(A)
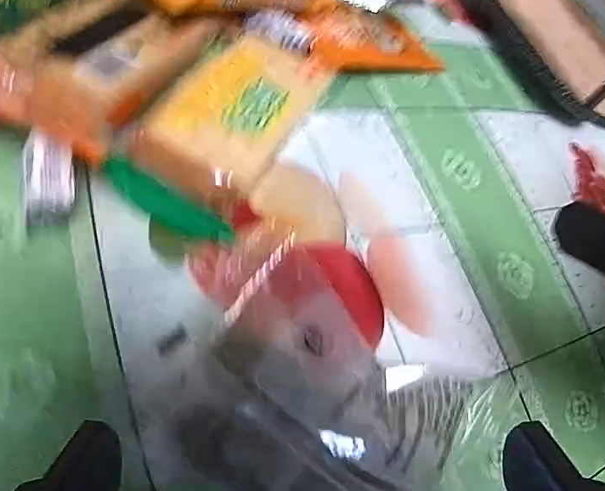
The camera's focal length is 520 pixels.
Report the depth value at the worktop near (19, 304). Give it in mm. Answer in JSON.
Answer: {"answer_mm": 148}
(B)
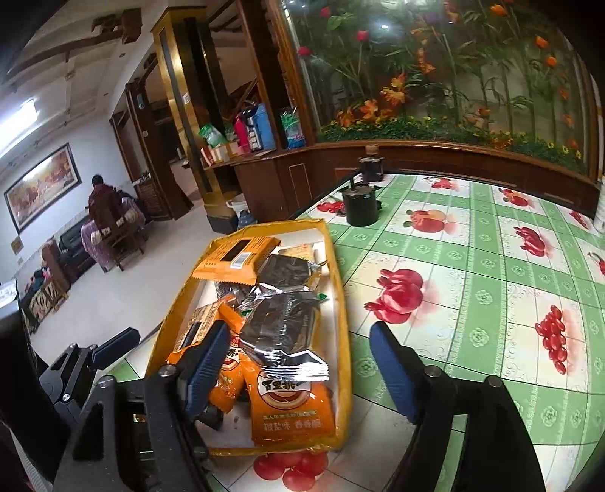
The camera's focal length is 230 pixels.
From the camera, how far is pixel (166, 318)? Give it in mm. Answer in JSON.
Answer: {"answer_mm": 232}
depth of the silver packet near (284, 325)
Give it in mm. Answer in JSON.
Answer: {"answer_mm": 173}
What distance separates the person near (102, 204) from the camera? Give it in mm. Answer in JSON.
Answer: {"answer_mm": 2007}
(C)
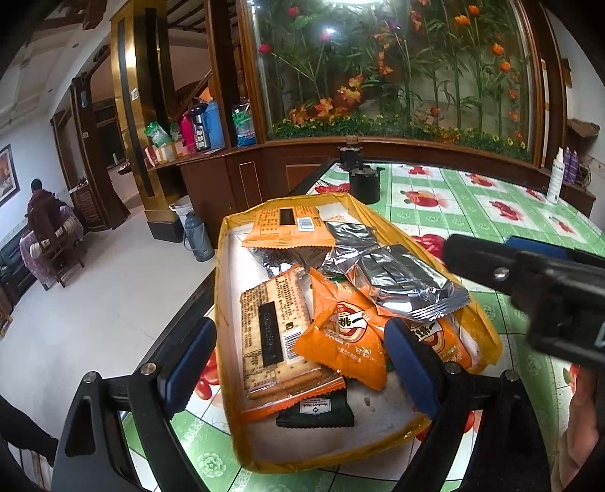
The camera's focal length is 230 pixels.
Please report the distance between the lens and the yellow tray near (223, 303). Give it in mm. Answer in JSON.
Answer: {"answer_mm": 193}
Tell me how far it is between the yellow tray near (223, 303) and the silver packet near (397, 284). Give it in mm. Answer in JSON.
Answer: {"answer_mm": 142}
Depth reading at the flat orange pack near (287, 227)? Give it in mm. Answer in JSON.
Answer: {"answer_mm": 215}
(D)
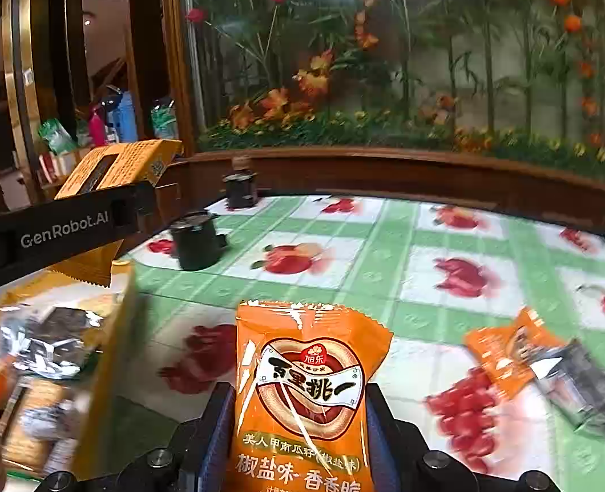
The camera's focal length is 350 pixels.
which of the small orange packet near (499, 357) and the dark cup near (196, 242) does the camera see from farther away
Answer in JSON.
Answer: {"answer": "dark cup"}
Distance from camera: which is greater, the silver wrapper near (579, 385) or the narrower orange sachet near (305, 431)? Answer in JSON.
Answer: {"answer": "silver wrapper"}
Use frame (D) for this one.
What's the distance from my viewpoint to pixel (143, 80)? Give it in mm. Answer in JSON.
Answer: {"answer_mm": 1387}
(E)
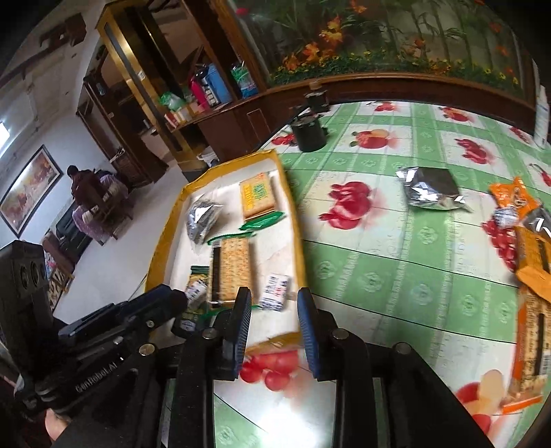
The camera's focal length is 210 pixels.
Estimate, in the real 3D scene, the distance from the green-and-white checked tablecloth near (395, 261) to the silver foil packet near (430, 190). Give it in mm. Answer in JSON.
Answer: {"answer_mm": 93}
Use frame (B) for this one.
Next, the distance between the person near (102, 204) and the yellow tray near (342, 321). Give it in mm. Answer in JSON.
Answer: {"answer_mm": 3116}
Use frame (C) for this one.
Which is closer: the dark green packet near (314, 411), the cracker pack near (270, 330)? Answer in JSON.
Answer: {"answer": "dark green packet"}
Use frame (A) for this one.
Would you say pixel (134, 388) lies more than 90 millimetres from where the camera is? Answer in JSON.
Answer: {"answer": true}
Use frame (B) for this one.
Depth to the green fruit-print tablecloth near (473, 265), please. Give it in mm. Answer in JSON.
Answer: {"answer_mm": 246}
